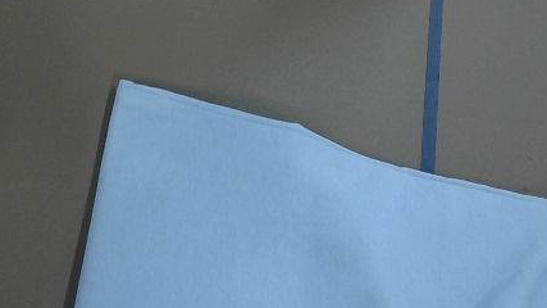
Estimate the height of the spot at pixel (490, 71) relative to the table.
~0 mm

